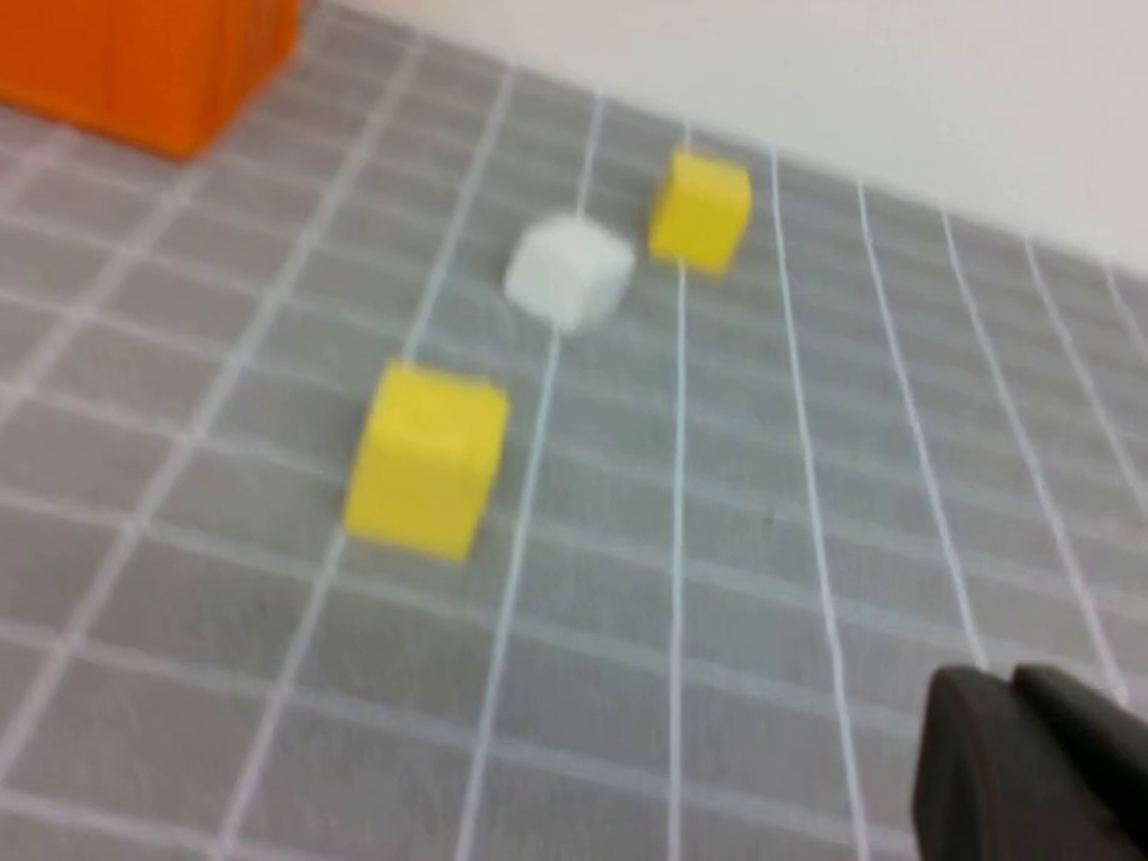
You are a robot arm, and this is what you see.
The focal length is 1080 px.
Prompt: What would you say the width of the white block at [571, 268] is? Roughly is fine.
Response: I'd estimate 4 cm.

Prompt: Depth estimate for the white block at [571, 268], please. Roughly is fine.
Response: That's 38 cm.

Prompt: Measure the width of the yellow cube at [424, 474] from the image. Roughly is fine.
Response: I'd say 3 cm.

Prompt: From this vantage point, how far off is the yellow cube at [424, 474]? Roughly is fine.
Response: About 28 cm from the camera.

